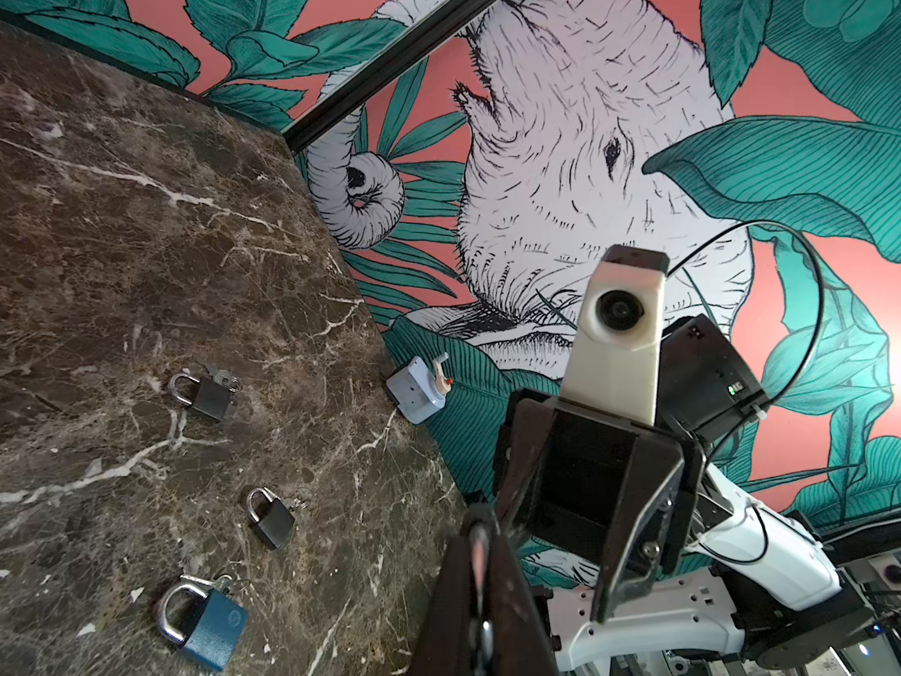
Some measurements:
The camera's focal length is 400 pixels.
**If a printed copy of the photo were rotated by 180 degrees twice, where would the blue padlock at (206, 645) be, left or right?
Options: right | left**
left

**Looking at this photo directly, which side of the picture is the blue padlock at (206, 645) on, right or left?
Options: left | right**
left

